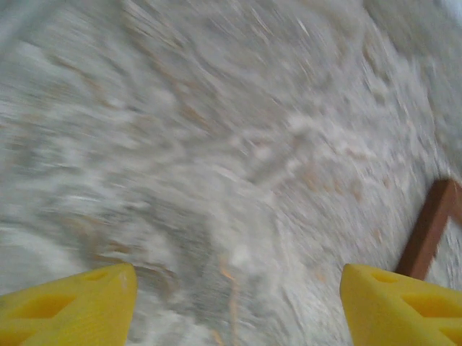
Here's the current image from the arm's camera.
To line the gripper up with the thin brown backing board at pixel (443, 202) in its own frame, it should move 0.178 meters to the right and 0.055 meters down.
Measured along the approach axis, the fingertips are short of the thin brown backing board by 0.141 meters.
